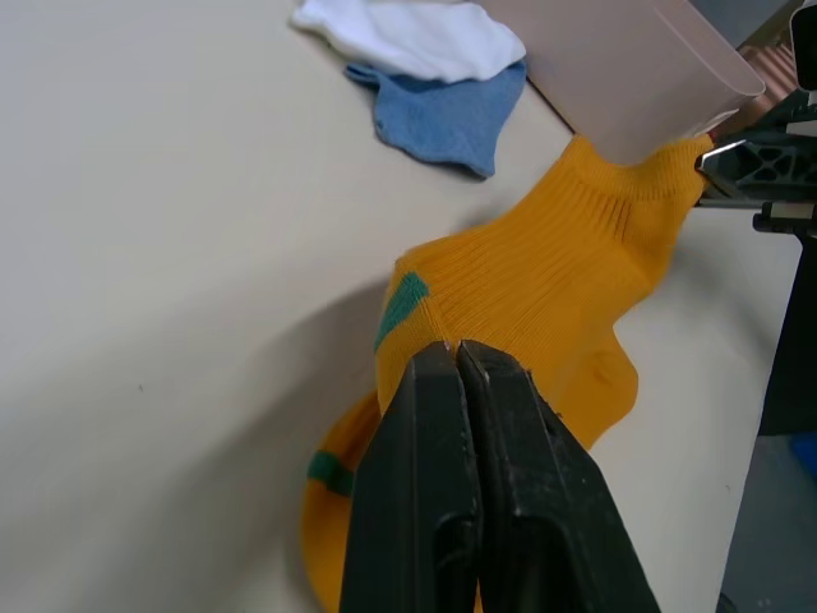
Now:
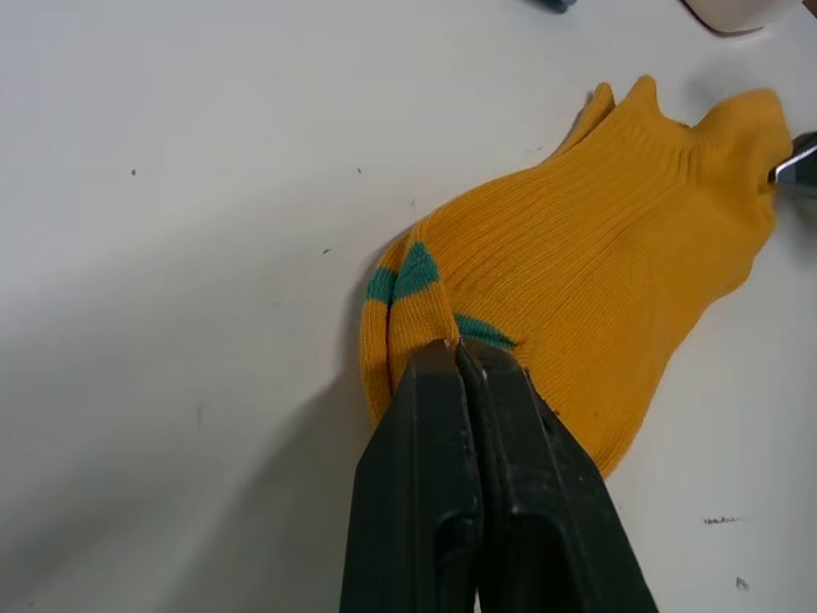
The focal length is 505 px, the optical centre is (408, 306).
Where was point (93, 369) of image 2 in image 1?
[111, 558]
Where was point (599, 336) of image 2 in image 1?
hidden
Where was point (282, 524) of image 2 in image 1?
out of view
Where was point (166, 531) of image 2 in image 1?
out of view
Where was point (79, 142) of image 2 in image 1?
[98, 367]
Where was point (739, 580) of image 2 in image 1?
out of view
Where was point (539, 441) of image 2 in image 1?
on the gripper
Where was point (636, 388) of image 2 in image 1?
hidden
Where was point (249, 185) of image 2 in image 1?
[225, 385]
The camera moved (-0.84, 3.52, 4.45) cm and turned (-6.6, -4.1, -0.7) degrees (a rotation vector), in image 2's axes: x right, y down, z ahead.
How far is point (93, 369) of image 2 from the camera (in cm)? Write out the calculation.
In image 1: (111, 558)
Lens distortion: small
Without the rotation = (111, 558) rotated by (6.6, 4.1, 0.7) degrees = (168, 478)
Shift in y = 478 − 369 = 109 px
Pixels from centre = 478 − 306 = 172 px
Depth = (focal length × move down − pixels from centre × move ahead) ÷ shift = (505 × 3.52 − 172 × 4.45) ÷ 109 = (1777.6 − 765.4) ÷ 109 = 1012.2 ÷ 109 = 9.3 cm
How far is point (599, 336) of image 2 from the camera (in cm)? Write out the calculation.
In image 1: hidden, so can't triangulate
Depth ≈ 14.0 cm
